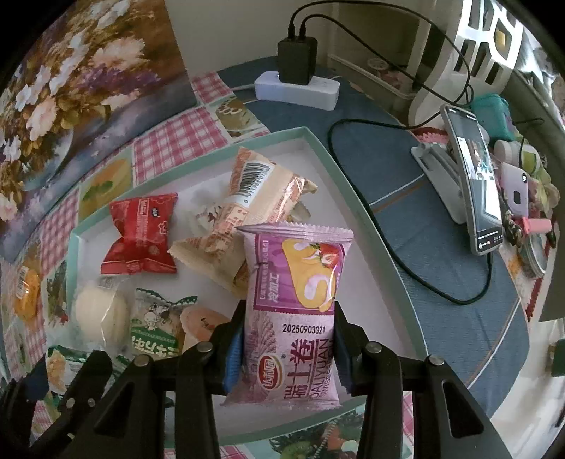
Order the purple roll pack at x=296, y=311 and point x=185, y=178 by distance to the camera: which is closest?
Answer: The purple roll pack at x=296, y=311.
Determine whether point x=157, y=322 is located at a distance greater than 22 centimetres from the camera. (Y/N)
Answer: N.
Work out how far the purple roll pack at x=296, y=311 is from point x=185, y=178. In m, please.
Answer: 0.174 metres.
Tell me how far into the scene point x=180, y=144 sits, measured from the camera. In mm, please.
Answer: 226 millimetres.
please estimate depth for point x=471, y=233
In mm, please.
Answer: 158 millimetres.
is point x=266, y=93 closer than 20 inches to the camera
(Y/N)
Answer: Y.
